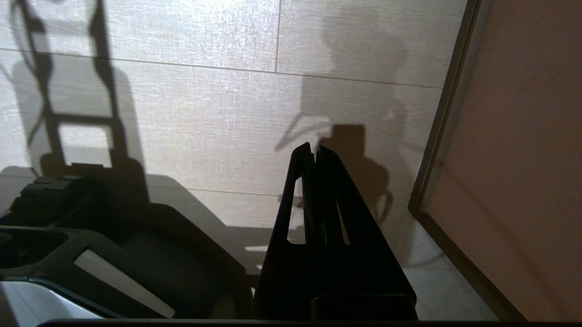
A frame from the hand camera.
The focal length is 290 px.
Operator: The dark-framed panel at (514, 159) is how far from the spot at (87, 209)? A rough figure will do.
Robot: 54 centimeters
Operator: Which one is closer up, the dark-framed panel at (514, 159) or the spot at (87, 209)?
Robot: The dark-framed panel at (514, 159)
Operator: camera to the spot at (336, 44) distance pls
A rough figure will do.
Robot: 41 centimeters
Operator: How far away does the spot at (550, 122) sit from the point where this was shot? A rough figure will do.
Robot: 27 centimeters
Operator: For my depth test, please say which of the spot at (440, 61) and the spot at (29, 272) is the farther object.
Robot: The spot at (440, 61)
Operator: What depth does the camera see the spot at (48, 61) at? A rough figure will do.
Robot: 41 centimeters
